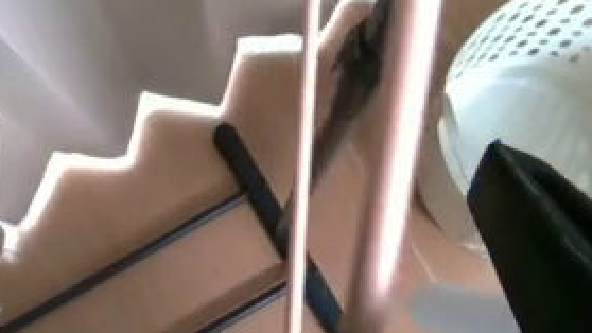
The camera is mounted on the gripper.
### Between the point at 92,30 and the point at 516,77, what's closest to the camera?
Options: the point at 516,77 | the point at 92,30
the point at 92,30

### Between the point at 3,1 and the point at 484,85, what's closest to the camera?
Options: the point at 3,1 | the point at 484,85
the point at 3,1

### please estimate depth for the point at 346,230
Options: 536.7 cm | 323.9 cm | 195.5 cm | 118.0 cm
118.0 cm

